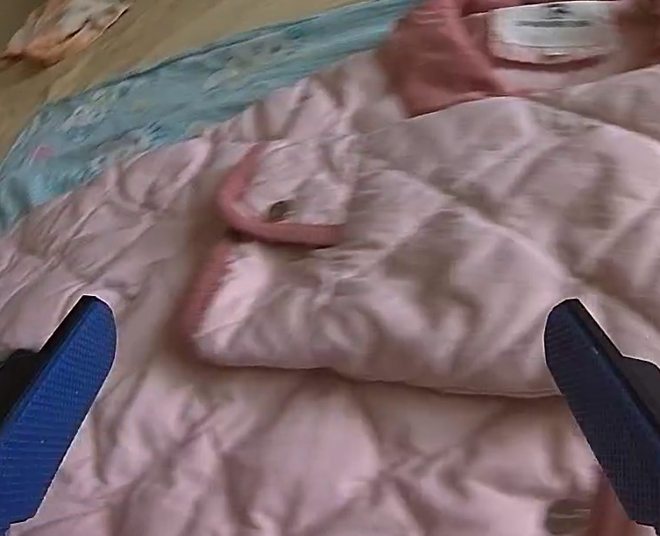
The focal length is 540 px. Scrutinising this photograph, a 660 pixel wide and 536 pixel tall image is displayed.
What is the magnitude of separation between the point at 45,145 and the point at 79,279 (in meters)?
0.348

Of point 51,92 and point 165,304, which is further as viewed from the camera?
point 51,92

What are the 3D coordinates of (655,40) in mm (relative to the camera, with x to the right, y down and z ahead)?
(204, -131, 267)

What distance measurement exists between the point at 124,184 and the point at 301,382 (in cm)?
23.6

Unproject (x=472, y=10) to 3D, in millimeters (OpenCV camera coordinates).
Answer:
(110, -192, 364)

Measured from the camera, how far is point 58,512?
24.3 cm

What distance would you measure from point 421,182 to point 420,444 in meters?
0.124

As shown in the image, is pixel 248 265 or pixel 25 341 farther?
pixel 25 341

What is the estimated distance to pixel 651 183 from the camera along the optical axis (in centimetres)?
19.7

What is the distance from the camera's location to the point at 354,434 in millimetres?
224

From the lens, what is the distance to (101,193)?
15.67 inches

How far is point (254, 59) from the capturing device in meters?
0.491

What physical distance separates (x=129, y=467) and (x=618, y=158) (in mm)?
276

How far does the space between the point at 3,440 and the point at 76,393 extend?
0.089ft

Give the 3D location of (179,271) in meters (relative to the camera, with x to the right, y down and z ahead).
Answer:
(-0.090, 0.004, 0.315)

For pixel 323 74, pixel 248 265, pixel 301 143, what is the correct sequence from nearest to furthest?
1. pixel 248 265
2. pixel 301 143
3. pixel 323 74

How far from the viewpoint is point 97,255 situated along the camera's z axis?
346mm

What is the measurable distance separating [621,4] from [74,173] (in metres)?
0.522

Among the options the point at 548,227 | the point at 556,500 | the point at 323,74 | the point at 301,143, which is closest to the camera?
the point at 556,500

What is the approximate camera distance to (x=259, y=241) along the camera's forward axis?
11.03 inches

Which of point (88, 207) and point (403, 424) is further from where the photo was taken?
point (88, 207)

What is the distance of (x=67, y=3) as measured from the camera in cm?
86.7

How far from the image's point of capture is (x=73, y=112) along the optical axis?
24.23 inches
